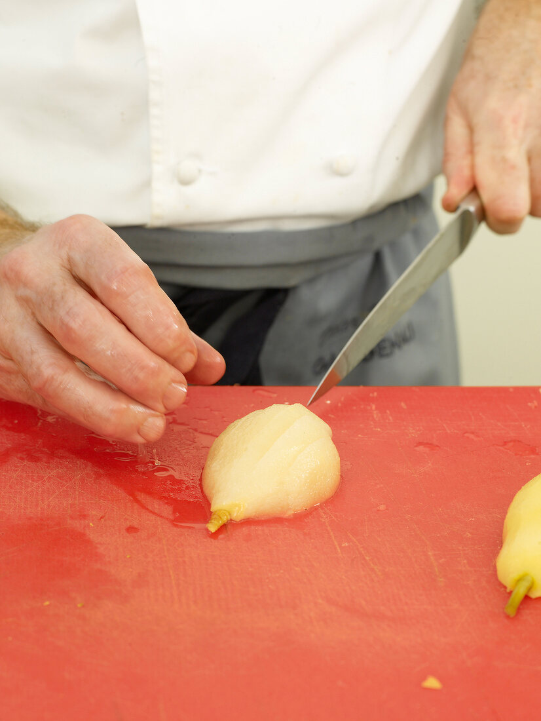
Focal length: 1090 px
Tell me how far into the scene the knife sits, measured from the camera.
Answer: 67.8 cm
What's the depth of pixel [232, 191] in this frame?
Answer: 71.6 cm
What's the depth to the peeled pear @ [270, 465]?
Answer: 56.4 cm
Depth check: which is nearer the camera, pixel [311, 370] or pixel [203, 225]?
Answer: pixel [203, 225]
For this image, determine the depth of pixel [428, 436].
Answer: 63.3 cm
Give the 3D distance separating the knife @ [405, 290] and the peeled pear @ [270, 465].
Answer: 17.2 cm
